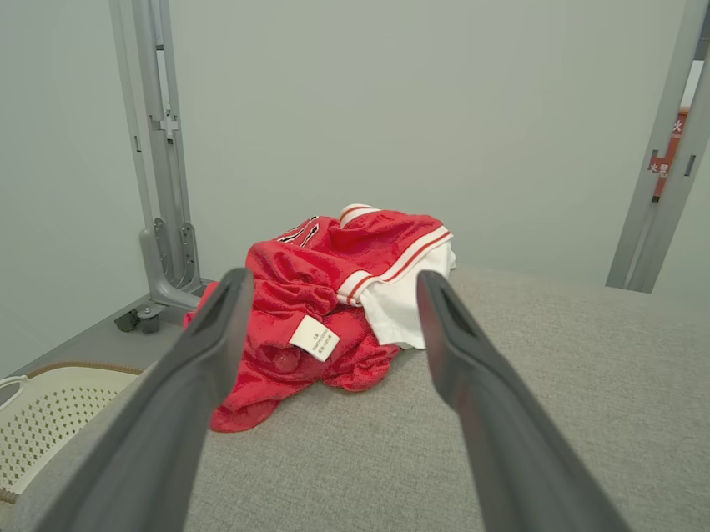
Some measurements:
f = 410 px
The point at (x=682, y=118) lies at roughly 68.6 cm from the camera.
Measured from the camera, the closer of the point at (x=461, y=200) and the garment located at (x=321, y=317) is the garment located at (x=321, y=317).
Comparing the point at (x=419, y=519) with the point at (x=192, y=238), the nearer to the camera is the point at (x=419, y=519).
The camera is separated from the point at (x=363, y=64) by 78.7 cm.
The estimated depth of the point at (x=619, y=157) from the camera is 73.2 cm.
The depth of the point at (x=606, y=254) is 80.0 cm.
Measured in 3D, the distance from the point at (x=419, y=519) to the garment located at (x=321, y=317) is 14.9 cm.
